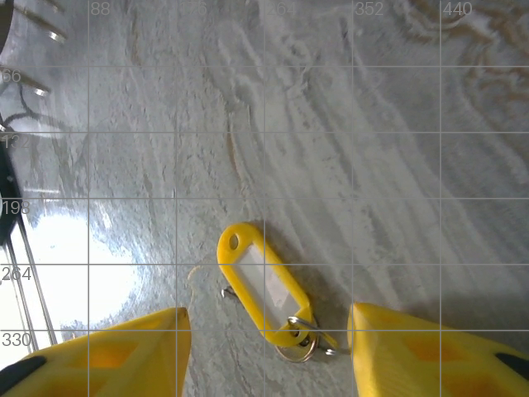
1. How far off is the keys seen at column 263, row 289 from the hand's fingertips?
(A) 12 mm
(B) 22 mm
B
